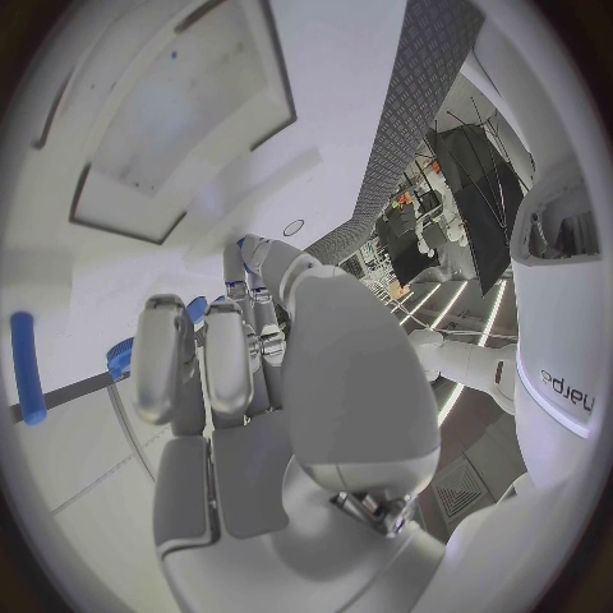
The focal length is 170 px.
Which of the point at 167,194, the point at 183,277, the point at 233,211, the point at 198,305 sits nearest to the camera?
the point at 167,194

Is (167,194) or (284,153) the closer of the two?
(167,194)

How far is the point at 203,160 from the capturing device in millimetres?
41

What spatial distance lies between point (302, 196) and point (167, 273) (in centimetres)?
10.8

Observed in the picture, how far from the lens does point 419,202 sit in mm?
1768

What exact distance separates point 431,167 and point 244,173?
2.641m

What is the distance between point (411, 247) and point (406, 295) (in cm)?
140.0

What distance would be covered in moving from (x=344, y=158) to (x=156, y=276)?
0.474ft

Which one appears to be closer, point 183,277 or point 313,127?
point 313,127

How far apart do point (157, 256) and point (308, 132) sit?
100mm

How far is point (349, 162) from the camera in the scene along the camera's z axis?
106 millimetres

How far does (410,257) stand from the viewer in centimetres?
247.3

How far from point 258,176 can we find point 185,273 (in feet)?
0.277

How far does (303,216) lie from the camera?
5.79 inches

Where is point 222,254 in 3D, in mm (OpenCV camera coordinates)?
(-62, -32, 125)

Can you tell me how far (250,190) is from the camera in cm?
8.5

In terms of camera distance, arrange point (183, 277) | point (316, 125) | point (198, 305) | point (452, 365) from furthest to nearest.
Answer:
point (452, 365) → point (198, 305) → point (183, 277) → point (316, 125)

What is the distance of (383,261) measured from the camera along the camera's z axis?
315.0 cm

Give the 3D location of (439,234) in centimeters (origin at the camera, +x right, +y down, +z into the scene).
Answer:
(177.1, -72.8, 169.9)

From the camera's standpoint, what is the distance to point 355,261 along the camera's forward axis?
2.609 metres

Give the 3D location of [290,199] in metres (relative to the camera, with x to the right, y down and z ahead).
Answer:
(-0.008, -0.060, 0.113)

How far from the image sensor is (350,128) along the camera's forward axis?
7.6 centimetres

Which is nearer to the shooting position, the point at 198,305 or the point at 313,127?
the point at 313,127
